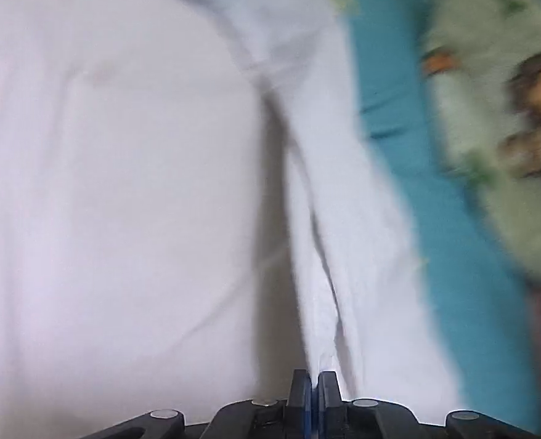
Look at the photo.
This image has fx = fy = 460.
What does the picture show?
A robot gripper is at the bottom edge, over folded white fabric, with teal and floral-patterned cloth to the right.

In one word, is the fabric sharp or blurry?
Blurry

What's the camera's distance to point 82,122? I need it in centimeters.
25.0 cm

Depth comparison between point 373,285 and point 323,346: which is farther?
point 373,285

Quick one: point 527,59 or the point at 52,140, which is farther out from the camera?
point 527,59

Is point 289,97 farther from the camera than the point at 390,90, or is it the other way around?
the point at 390,90

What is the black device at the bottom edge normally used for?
Gripping and picking up objects

